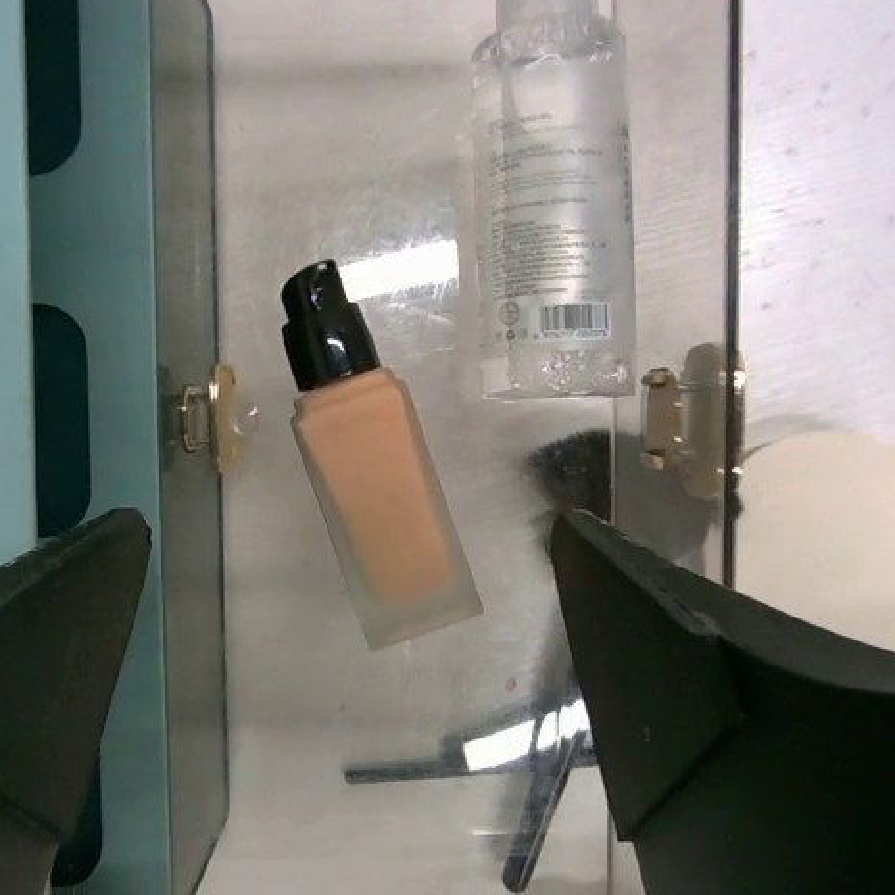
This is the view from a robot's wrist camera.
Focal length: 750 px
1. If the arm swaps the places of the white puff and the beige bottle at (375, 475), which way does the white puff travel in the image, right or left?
left
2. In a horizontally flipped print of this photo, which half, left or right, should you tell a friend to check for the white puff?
left
